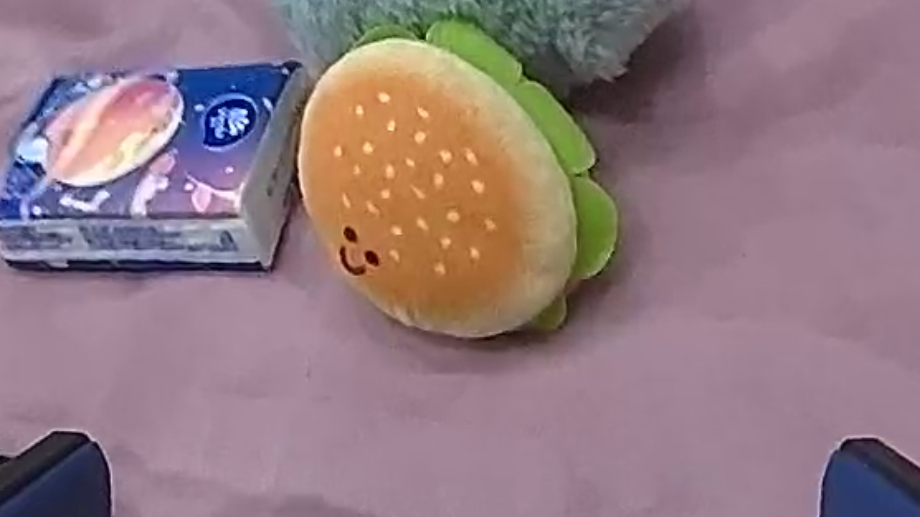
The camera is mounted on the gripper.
The burger plush: how wide?
=> 6.1 cm
